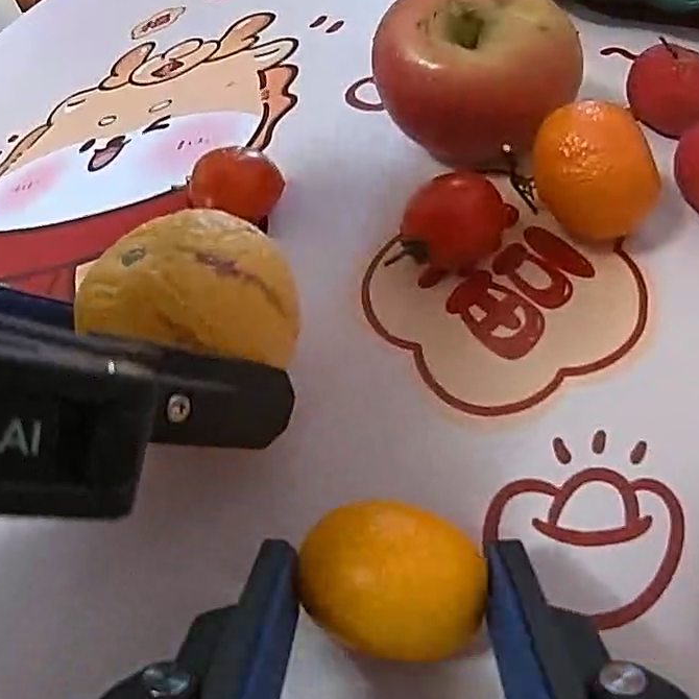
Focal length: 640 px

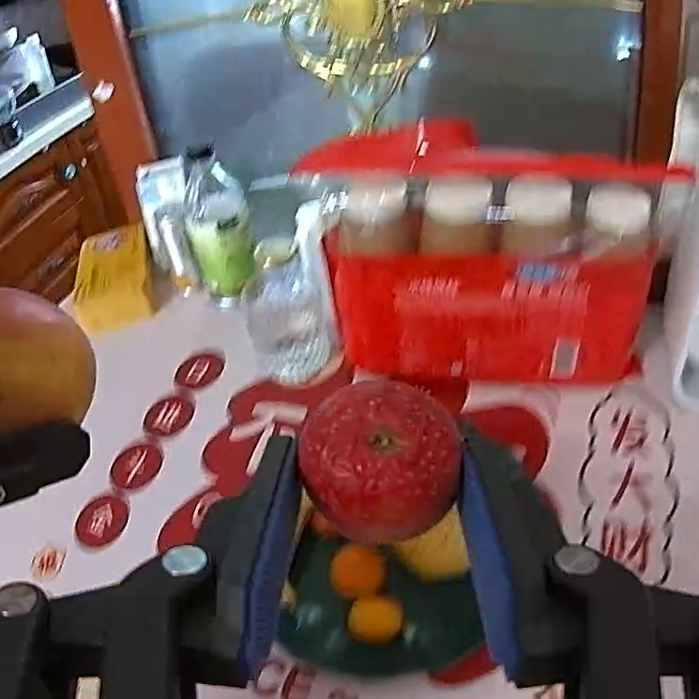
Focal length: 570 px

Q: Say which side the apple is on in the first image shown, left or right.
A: Right.
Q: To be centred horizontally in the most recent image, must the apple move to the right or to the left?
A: Right.
